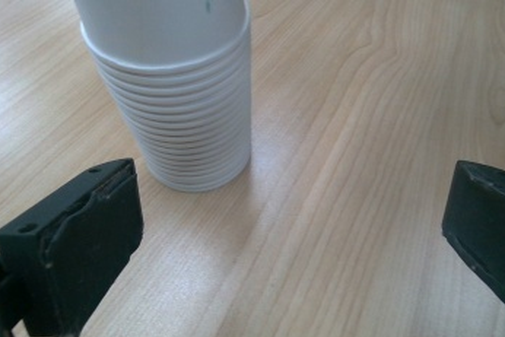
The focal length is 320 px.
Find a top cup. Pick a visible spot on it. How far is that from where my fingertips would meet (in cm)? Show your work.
Where the fingertips would meet: at (301, 180), depth: about 11.2 cm
Top cup: at (164, 35), depth: about 11.3 cm
Ahead = object depth - fingertip depth = 11.3 - 11.2 = 0.1 cm
Right of the fingertips: about -4.9 cm
Down from the fingertips: about -5.2 cm
Total distance = sqrt(ahead^2 + right^2 + down^2) = sqrt(0.1^2 + (-4.9)^2 + (-5.2)^2) = 7.1 cm
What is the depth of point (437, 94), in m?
0.262
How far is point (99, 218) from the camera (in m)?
0.070
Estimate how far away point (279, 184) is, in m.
0.209
